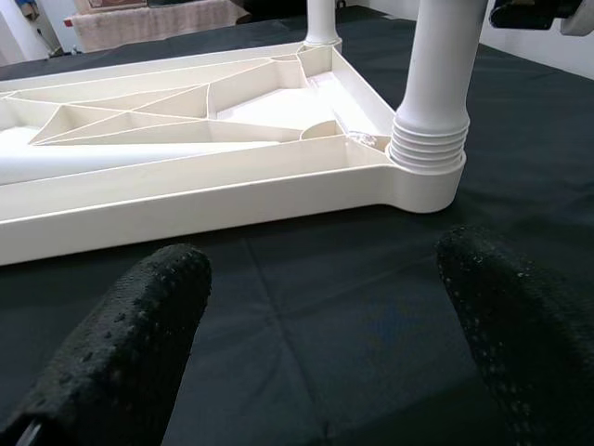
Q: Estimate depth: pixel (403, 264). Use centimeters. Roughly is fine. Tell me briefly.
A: Relative to the camera, pixel (403, 264) sits at a depth of 22 cm.
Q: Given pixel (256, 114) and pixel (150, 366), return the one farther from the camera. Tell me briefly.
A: Between pixel (256, 114) and pixel (150, 366), the one lying at greater depth is pixel (256, 114).
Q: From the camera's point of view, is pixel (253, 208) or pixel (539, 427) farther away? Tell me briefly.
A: Of the two, pixel (539, 427) and pixel (253, 208), the farther is pixel (253, 208).
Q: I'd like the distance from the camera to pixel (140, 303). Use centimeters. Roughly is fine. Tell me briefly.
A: Along the camera's viewing axis, pixel (140, 303) is 7 cm out.
